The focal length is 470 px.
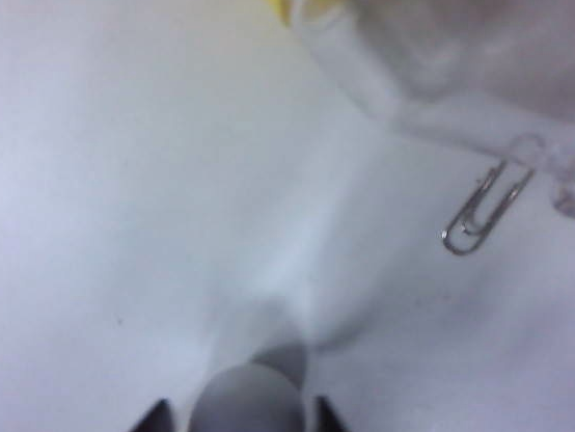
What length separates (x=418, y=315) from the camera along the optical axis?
0.115 m

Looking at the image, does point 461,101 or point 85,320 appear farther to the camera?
point 85,320

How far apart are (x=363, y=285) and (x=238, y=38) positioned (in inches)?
2.52

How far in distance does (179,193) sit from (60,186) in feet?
0.099

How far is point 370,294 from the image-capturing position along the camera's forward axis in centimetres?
11.6

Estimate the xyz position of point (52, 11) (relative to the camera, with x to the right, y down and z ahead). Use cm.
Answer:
(-5.3, -4.6, 10.8)

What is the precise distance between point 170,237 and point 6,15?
6.3 cm

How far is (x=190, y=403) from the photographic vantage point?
0.425ft

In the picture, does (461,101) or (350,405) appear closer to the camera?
(461,101)

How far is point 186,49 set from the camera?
10.7 cm

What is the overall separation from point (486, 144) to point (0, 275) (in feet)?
0.413

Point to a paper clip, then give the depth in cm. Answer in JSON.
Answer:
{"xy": [486, 212], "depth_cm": 10.7}

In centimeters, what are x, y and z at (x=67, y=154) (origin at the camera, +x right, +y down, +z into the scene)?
(-5.3, -1.5, 11.6)

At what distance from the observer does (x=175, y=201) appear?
4.56 inches

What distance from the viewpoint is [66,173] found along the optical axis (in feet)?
0.385

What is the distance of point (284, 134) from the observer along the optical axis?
0.356 ft

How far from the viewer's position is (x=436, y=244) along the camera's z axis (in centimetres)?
11.0
